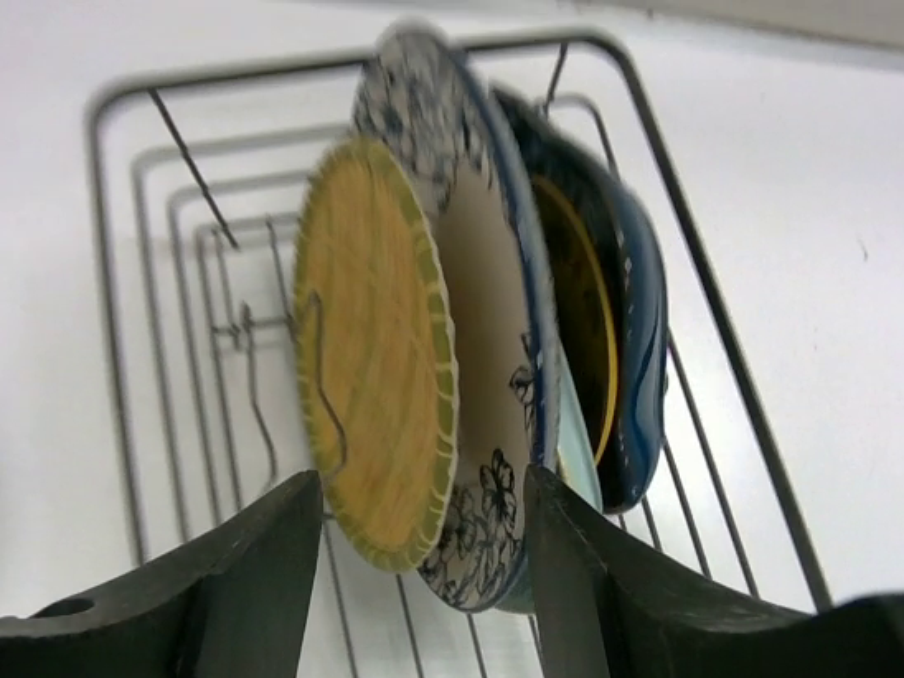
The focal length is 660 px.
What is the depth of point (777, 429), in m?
0.390
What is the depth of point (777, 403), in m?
0.395
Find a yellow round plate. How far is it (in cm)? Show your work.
Location: (370, 287)
Edge pixels: (360, 138), (391, 570)
Size in pixels = √((391 − 360)² + (570 − 138)²) = 433 px
True size ≈ 16.5 cm
Depth = focal length × true size ÷ size in pixels = 660 × 16.5 ÷ 433 = 25.2 cm
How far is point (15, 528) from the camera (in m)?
0.330
